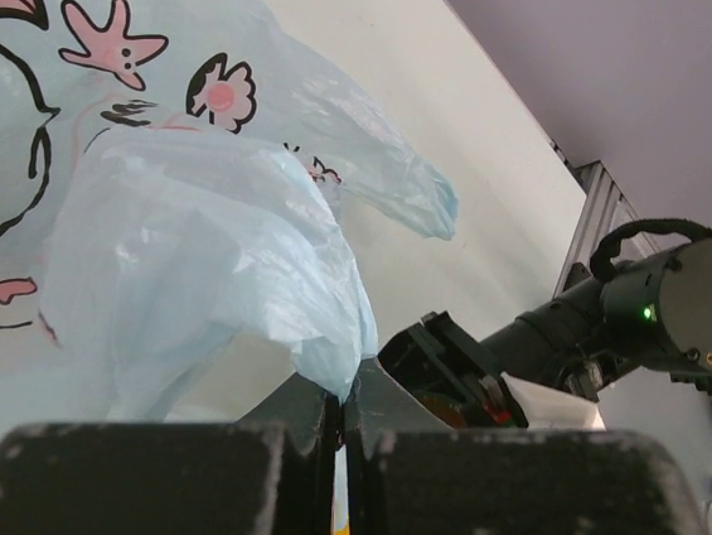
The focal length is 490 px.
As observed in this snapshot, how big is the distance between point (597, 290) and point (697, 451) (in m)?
0.739

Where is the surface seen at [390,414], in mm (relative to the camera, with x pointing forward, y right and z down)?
(83, 6, 25)

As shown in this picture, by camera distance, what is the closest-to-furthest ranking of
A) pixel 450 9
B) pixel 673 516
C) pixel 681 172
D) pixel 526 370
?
pixel 673 516 < pixel 526 370 < pixel 450 9 < pixel 681 172

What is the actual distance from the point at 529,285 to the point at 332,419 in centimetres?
59.5

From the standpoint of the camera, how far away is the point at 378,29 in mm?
563

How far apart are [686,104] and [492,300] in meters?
0.406

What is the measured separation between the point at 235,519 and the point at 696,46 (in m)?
0.796

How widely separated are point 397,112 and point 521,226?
9.05 inches

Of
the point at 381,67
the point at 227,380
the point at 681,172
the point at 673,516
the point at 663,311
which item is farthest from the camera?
the point at 681,172

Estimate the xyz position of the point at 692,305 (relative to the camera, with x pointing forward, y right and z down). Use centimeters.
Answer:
(20.3, 13.9, 1.6)

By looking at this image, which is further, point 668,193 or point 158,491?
point 668,193

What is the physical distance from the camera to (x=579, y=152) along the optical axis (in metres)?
0.805

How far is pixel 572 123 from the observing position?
773 mm

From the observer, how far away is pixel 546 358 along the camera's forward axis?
0.252 meters

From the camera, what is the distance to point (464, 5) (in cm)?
70.7

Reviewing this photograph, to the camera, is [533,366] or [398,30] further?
[398,30]

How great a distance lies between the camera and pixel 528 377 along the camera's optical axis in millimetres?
249

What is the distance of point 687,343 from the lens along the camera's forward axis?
0.201 metres

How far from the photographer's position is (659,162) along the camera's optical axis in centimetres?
76.1

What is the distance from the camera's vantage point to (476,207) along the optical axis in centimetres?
60.5

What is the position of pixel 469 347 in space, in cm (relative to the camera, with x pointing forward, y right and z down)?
(26.2, 6.0, 4.2)

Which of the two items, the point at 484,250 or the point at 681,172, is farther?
the point at 681,172

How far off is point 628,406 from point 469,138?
44.7 cm
